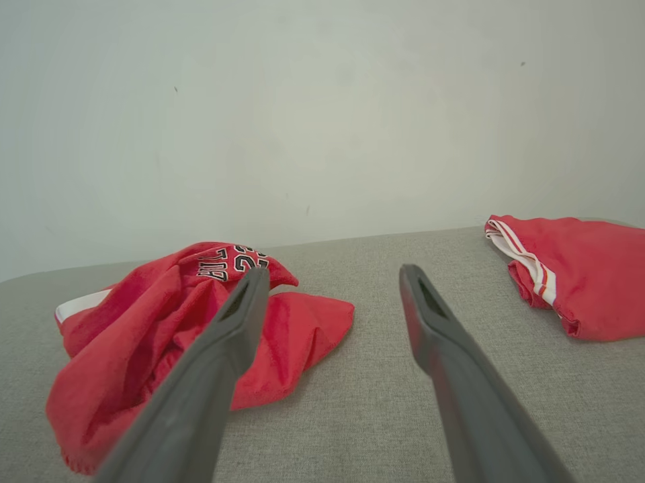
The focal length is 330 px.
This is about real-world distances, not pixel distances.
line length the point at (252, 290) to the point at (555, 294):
25.2 centimetres.
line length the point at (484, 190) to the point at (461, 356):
57.7 centimetres.
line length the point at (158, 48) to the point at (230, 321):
64.6 centimetres.
